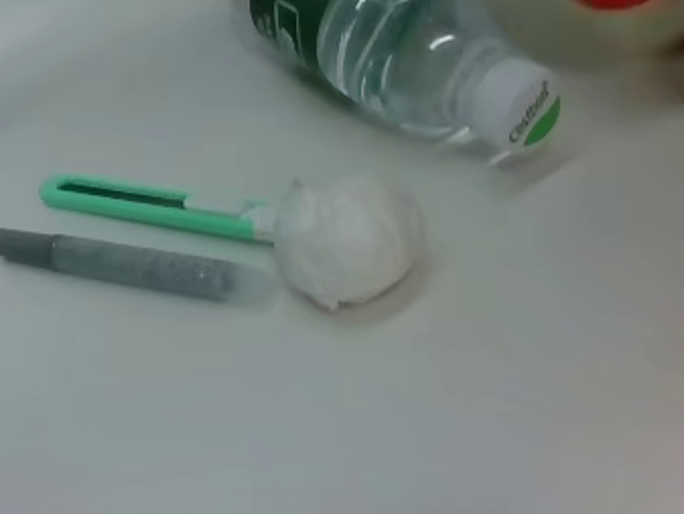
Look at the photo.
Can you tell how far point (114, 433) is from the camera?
about 41.5 cm
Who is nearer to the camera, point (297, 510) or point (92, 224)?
point (297, 510)
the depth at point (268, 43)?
about 57.5 cm
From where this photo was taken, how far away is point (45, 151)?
about 55.2 cm
